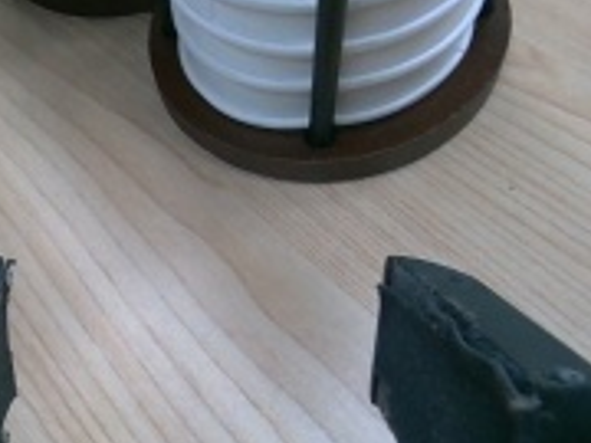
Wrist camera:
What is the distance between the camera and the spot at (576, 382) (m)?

0.073 m.

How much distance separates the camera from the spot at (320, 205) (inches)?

8.3 in.

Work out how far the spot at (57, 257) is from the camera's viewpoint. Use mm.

204 mm.

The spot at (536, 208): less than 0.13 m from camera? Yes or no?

No.

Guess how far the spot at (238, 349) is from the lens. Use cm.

18.8 cm.

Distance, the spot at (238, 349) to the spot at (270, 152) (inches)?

2.2 in.

